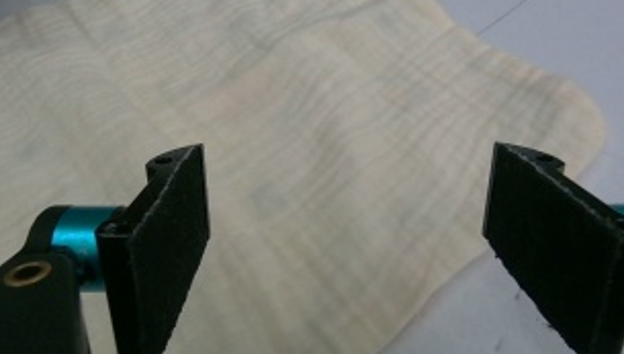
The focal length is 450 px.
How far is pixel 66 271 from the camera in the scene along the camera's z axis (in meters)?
0.065

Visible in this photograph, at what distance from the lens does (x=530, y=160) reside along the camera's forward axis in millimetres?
90

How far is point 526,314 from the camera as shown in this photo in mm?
150

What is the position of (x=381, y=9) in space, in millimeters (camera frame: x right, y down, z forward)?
(39, -95, 249)

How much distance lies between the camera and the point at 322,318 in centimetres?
15.4

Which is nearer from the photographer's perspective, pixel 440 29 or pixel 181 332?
pixel 181 332

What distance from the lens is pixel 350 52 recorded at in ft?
0.758

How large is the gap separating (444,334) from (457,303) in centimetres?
1.2

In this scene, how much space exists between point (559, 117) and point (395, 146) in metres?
0.073

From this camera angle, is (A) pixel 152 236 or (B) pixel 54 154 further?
(B) pixel 54 154

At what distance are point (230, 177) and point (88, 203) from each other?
0.062m

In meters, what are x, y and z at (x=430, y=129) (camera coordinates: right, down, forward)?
(0.052, -0.021, 0.198)

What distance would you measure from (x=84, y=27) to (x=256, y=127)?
14.5 centimetres

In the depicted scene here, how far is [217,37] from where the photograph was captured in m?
0.247

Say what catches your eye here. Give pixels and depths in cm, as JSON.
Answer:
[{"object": "cloth", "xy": [205, 117], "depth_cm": 21.2}]

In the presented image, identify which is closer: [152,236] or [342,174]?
[152,236]

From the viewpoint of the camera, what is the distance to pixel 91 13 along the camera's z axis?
0.272 meters

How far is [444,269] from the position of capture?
16.1cm
